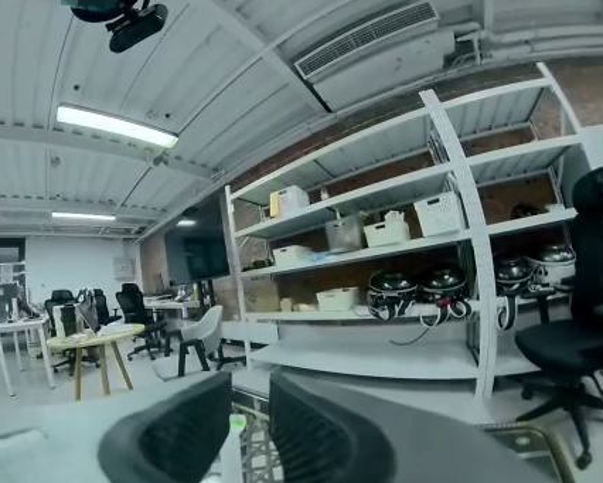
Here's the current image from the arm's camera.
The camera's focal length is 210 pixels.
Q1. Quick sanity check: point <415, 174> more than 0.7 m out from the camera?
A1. yes

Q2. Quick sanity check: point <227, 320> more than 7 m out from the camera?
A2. no

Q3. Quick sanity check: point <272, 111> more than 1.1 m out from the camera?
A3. yes

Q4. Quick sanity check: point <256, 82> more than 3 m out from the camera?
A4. no

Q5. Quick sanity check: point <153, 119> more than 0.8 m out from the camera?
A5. yes

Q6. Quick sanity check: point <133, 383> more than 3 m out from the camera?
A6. no

